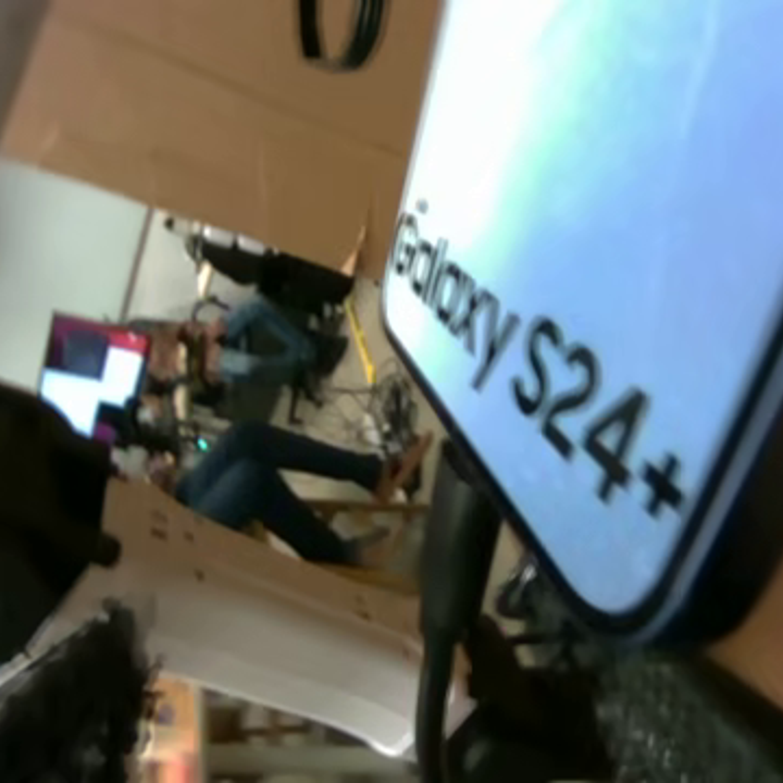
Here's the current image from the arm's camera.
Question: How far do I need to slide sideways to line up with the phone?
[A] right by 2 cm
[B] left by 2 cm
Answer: [A] right by 2 cm

